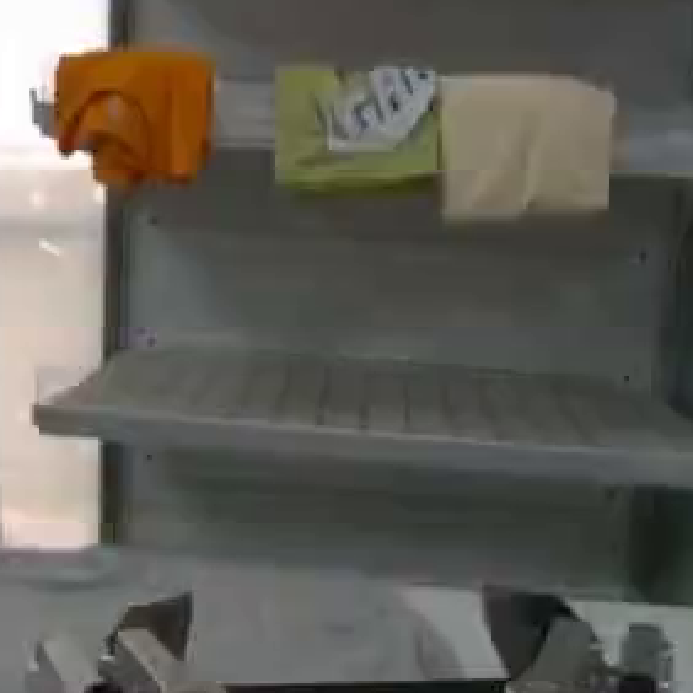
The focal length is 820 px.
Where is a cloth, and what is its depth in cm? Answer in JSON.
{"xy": [524, 124], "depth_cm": 90.0}
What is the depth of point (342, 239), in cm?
130.0
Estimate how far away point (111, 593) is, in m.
0.45
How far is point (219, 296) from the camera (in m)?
1.34
